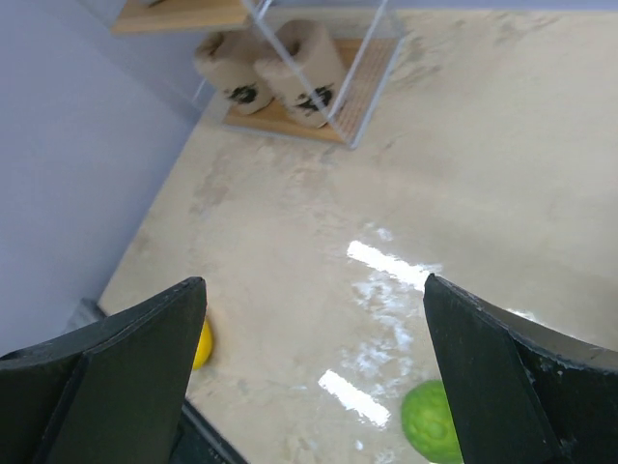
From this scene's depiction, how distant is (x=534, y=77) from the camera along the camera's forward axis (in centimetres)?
46.8

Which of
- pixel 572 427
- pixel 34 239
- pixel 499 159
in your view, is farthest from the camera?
pixel 34 239

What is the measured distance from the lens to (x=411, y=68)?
56.2 centimetres

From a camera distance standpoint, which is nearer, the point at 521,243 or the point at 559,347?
the point at 559,347

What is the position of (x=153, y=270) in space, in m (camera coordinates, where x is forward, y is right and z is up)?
(0.697, -0.301, -0.059)

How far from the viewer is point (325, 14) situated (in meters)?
0.69

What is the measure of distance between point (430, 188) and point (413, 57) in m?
0.22

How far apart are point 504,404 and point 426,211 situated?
414mm

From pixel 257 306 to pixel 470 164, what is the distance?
35.0 cm

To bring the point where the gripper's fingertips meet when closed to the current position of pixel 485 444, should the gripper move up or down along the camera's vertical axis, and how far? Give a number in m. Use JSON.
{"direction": "down", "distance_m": 0.034}

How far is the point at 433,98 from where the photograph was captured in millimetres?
528

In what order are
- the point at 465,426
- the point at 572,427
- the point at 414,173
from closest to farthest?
1. the point at 572,427
2. the point at 465,426
3. the point at 414,173

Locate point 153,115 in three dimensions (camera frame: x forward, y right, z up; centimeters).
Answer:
(73.8, -32.0, 23.9)

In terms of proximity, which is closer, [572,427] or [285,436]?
[572,427]

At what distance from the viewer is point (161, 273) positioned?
0.68 m

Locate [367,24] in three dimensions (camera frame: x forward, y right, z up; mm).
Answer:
(634, 85, 359)

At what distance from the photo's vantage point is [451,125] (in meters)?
0.50

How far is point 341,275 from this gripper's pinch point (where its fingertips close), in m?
0.36

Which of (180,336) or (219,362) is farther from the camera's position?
(219,362)

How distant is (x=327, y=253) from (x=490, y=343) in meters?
0.44

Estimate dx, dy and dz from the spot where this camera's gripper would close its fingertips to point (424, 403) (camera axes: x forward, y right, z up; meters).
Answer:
(0.206, 0.103, -0.138)

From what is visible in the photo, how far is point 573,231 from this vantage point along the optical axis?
1.298 feet

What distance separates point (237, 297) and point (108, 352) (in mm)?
512

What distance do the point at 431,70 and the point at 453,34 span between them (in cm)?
6.3

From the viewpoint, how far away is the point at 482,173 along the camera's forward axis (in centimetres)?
46.2

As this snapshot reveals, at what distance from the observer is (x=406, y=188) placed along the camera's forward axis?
0.50 m

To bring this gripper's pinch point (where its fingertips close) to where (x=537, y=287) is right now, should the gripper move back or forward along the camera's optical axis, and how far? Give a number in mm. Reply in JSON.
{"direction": "forward", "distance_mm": 246}
